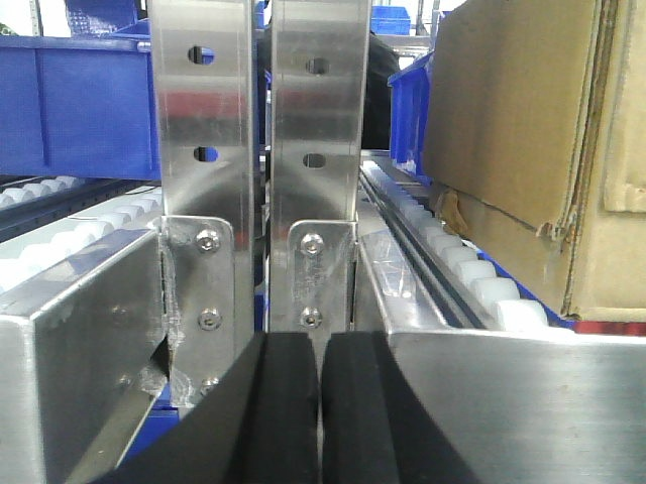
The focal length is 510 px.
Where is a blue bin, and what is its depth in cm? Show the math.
Pixel: (77, 100)
Opposite edges: (80, 40), (80, 176)
Apparent size = 176 − 40 = 136 px
Real size ≈ 17.0 cm
Distance from the camera = focal length × real size / apparent size = 510 × 17.0 / 136 = 63.8 cm
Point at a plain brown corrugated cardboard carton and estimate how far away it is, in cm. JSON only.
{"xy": [537, 126], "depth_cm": 29.0}
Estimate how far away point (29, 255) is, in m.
0.356
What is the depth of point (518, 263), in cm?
30.9
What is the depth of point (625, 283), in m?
0.250
